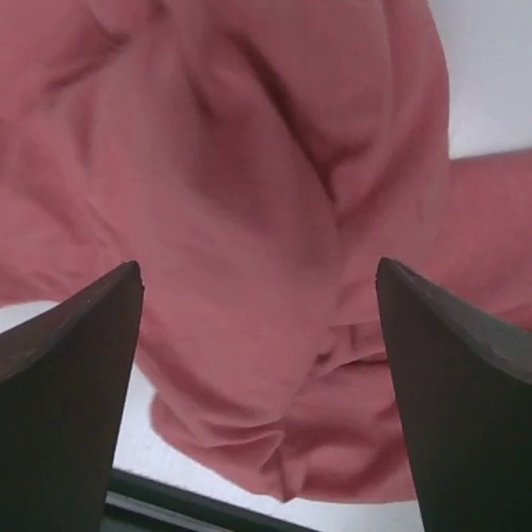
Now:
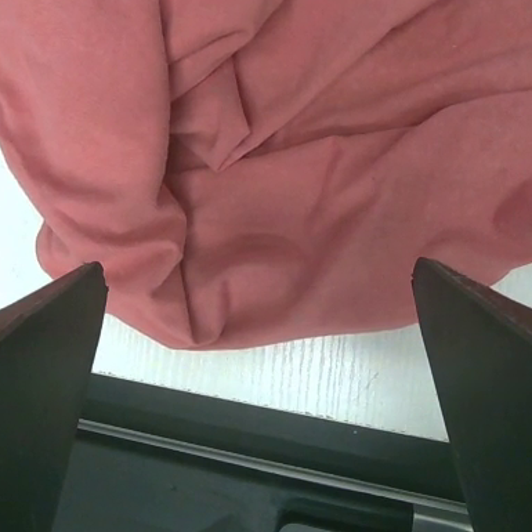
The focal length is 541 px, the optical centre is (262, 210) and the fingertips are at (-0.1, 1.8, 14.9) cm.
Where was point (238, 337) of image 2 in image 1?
[313, 495]
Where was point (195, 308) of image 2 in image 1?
[285, 472]
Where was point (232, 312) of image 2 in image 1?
[310, 475]
